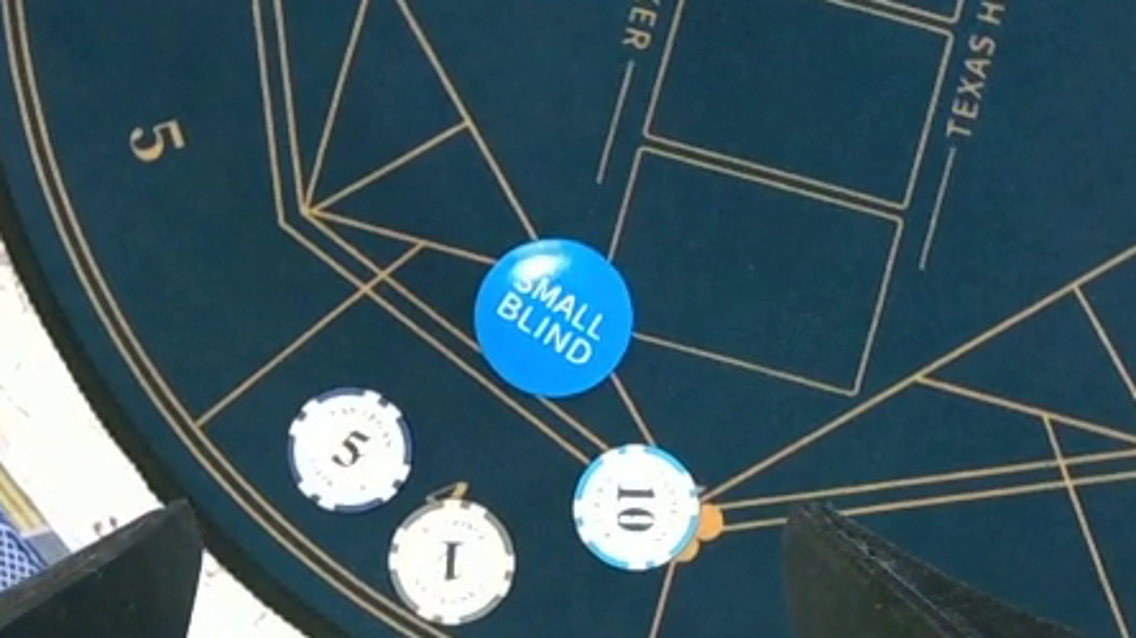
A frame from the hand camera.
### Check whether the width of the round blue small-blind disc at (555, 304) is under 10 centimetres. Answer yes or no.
Yes

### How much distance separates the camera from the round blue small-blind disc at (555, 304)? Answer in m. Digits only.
0.318

